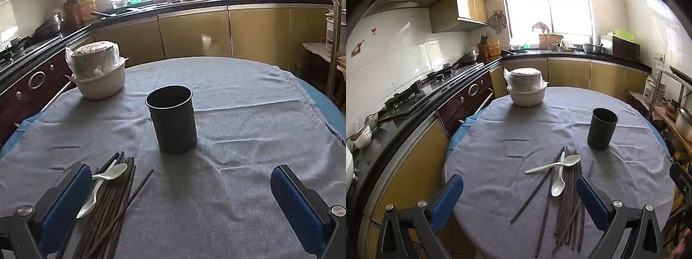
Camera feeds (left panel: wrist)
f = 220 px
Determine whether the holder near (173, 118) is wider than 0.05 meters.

yes

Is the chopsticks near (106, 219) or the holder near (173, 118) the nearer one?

chopsticks

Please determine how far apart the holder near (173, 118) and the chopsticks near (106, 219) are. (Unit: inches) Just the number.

7.6

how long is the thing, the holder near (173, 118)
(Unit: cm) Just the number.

12.7

